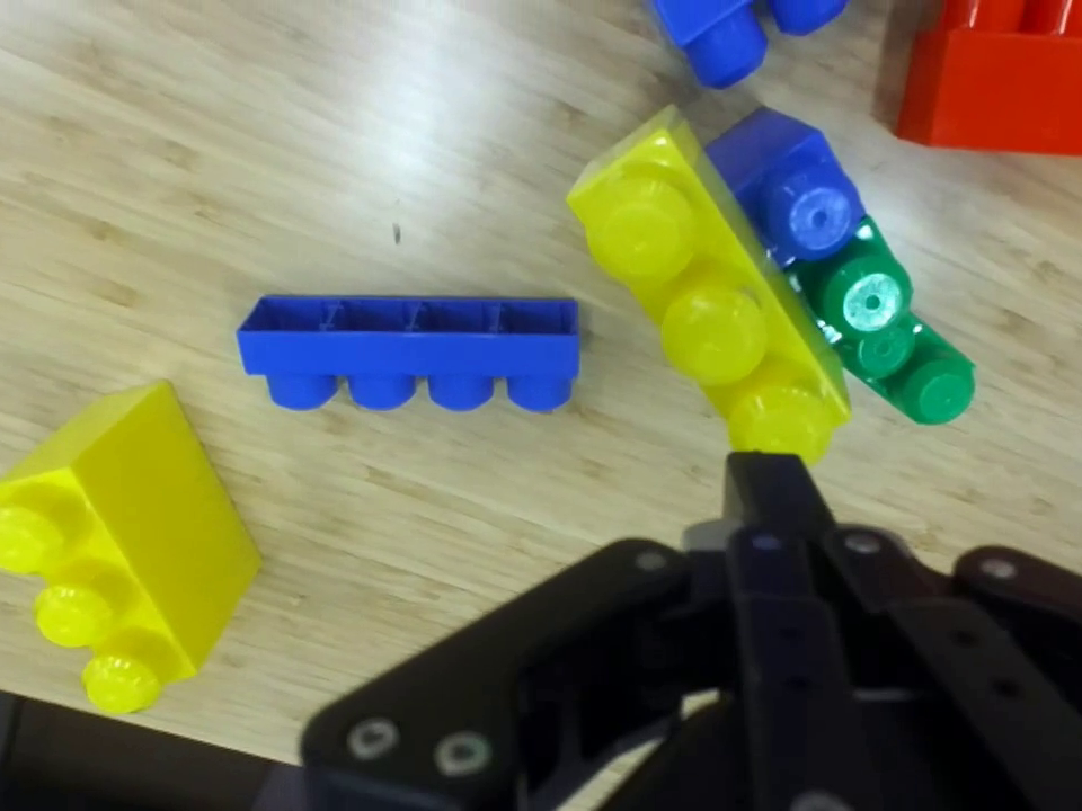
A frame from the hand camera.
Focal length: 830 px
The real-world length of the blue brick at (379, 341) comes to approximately 12.9cm.
